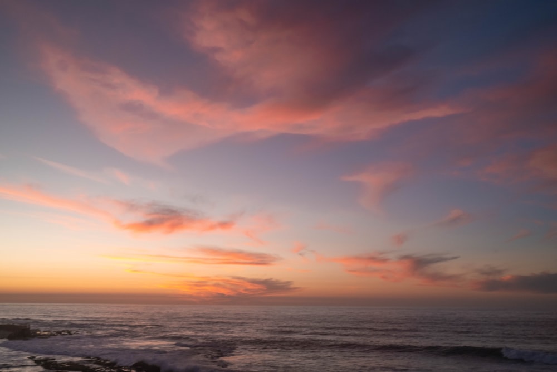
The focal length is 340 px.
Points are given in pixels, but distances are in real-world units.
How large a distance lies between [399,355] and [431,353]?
13.7 feet

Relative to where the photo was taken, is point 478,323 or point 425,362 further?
point 478,323

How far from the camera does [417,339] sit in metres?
47.6

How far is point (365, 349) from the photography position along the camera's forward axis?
3962 centimetres

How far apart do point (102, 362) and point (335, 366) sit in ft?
63.8

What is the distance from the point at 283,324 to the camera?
7419cm

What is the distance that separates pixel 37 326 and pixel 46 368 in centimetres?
4146

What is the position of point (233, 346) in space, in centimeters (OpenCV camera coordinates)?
(-535, 1908, 4009)

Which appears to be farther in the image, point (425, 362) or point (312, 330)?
point (312, 330)

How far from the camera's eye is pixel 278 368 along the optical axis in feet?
90.1

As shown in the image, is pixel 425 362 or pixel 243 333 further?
pixel 243 333

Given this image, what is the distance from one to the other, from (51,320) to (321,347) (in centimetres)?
6270

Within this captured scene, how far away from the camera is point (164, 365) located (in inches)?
1029

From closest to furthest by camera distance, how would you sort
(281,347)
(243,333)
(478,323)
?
(281,347)
(243,333)
(478,323)

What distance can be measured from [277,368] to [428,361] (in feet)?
51.5

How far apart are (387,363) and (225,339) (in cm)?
2318

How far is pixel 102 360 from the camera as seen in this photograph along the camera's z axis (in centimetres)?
2797

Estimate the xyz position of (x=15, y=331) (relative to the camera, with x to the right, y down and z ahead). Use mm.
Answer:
(-35179, 19358, 44906)

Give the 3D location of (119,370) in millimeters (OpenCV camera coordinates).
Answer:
(-11708, 13533, 24734)

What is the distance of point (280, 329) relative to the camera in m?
61.2

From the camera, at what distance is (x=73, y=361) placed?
2761 centimetres

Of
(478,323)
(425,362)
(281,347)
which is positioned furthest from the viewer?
(478,323)

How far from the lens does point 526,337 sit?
166 feet
